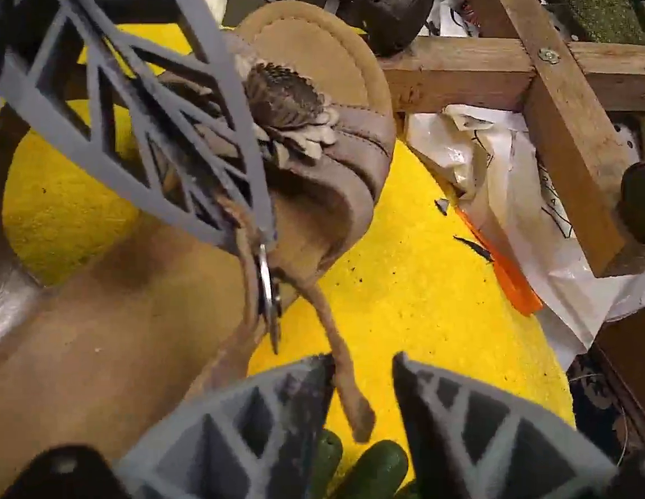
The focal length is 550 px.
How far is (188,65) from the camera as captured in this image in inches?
4.20

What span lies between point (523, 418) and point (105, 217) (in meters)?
0.183

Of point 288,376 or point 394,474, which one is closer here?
point 288,376

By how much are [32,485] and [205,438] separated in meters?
0.026

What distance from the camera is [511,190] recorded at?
0.380 metres

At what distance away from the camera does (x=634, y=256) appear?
0.985 ft

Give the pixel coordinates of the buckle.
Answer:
[270,289]

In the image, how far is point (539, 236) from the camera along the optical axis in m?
0.395

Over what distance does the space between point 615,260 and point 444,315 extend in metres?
0.109

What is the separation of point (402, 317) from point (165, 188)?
0.591 feet

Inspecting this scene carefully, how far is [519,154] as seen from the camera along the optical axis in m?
0.374

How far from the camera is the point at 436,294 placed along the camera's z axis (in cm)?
30.0

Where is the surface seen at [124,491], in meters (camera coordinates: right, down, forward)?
(-0.026, 0.031, 0.070)

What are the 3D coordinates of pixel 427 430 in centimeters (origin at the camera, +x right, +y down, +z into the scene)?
(1.7, 3.0, 8.9)

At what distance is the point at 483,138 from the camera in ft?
1.228

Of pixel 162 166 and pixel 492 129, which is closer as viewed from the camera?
pixel 162 166

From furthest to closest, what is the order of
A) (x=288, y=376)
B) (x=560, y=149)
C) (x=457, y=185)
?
1. (x=457, y=185)
2. (x=560, y=149)
3. (x=288, y=376)

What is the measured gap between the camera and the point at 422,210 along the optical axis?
339mm

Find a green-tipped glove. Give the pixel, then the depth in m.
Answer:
(363,480), 0.186 m
